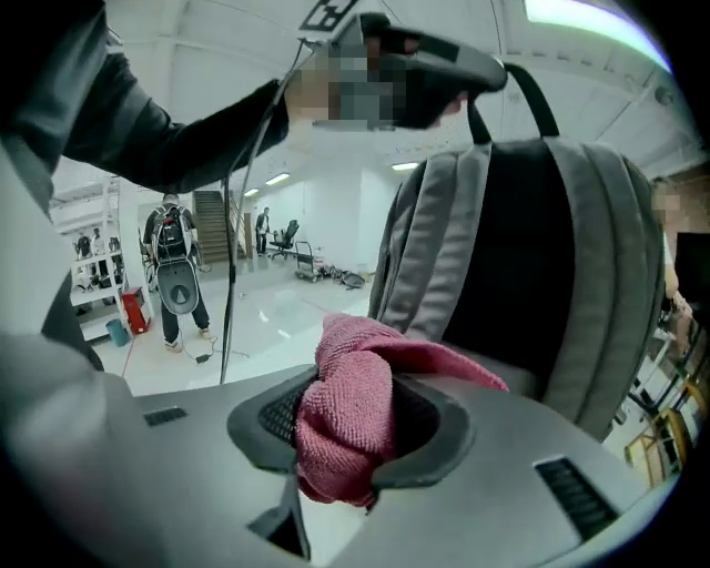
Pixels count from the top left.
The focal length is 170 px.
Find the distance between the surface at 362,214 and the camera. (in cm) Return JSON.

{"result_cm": 333.0}

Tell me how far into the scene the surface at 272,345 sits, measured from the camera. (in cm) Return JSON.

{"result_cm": 150.1}

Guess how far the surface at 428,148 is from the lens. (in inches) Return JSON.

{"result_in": 106.7}

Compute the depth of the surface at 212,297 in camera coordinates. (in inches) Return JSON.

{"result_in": 93.0}

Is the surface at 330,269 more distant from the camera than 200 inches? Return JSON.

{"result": false}

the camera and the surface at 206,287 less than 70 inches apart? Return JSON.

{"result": false}

